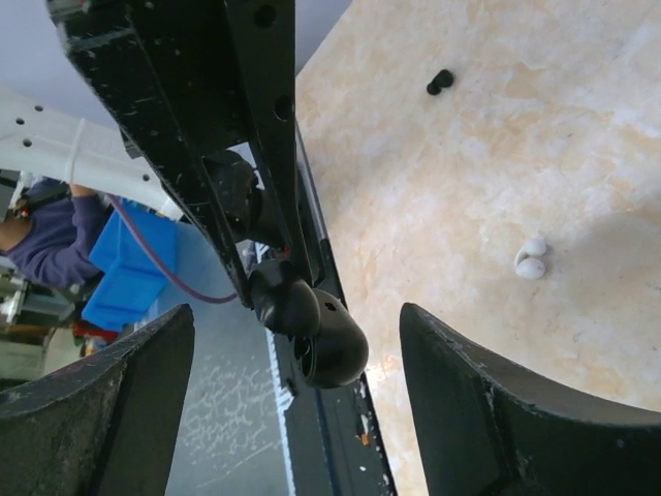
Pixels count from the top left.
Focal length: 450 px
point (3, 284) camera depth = 303.5 centimetres
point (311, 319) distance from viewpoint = 15.8 centimetres
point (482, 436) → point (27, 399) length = 7.9 centimetres
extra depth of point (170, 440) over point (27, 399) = 5.1 centimetres
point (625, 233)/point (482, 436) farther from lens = point (625, 233)
